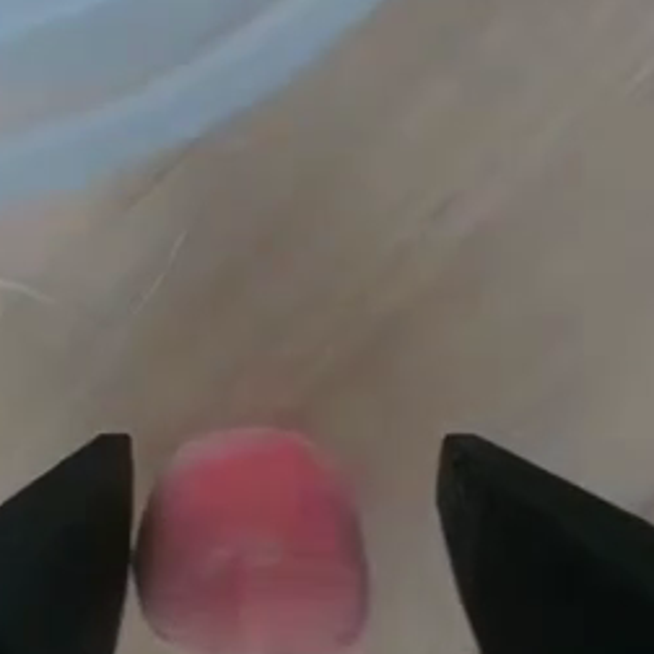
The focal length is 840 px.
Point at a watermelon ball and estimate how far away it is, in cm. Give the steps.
Position in the image: (247, 554)
Edges: (138, 545), (362, 545)
Apparent size = 362 - 138 = 224 px
Actual size ≈ 2.6 cm
Distance = focal length × actual size / apparent size = 840 × 2.6 / 224 = 9.8 cm
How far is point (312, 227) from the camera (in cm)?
11.2
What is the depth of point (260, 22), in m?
0.108
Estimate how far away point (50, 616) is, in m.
0.072
